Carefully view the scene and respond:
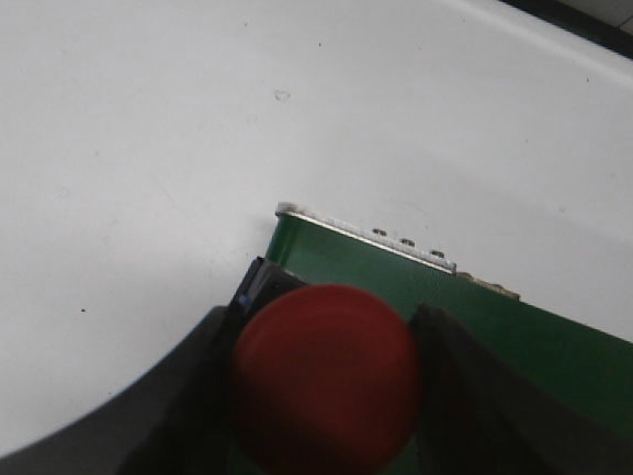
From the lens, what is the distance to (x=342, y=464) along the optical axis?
0.338 ft

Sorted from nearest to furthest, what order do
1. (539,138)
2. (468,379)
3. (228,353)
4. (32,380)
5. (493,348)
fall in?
(468,379) < (228,353) < (493,348) < (32,380) < (539,138)

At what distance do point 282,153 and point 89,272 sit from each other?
0.118 meters

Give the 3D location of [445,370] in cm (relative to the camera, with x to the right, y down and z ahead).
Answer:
(2.4, 2.4, 10.0)

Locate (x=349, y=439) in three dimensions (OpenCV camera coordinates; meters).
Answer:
(0.006, 0.038, 0.103)

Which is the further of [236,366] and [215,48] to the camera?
[215,48]

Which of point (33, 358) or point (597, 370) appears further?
point (33, 358)

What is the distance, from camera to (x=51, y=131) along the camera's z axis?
283 millimetres

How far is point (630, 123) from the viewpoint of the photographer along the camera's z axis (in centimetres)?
33.8

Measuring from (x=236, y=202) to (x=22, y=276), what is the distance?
0.110m

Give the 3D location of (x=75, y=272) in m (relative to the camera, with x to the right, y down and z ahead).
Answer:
(-0.121, 0.017, 0.274)

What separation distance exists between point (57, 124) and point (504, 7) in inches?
10.75

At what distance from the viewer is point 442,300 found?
231 mm

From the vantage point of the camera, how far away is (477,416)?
0.281 feet

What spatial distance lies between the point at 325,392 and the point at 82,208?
21.9 cm

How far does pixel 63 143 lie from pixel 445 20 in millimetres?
232

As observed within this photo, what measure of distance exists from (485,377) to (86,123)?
26.0 centimetres

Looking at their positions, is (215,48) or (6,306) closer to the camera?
(6,306)

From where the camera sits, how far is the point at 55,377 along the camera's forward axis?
26.6cm

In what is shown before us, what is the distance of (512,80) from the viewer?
0.329 m

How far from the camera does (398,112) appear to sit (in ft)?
1.031

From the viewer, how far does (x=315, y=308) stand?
0.351ft

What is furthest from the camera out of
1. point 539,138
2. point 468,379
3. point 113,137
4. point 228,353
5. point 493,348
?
point 539,138
